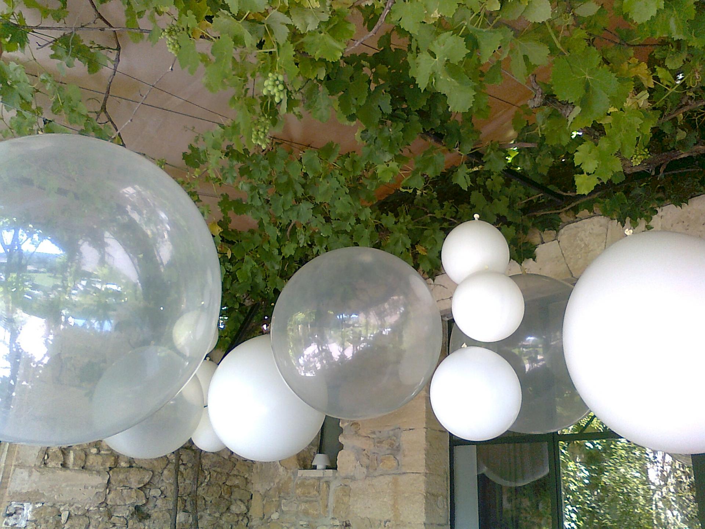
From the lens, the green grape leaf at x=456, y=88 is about 2.2 m away.
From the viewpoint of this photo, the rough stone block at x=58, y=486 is 4.4 m away.
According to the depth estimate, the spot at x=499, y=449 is 4.0 m from the camera.
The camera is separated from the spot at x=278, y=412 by 2.5 m.
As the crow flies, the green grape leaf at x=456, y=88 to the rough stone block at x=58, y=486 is 3.5 m.
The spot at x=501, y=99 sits 3.5 m from the camera.
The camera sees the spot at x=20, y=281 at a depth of 1.6 m.
